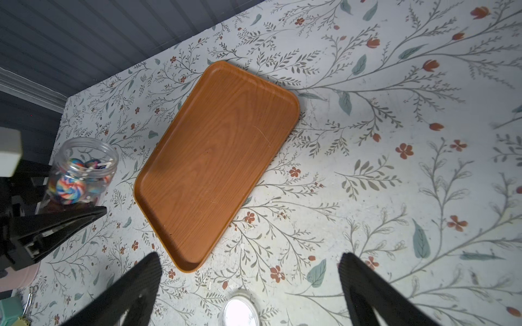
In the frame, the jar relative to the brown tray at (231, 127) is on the left.
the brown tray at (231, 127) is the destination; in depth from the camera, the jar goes farther
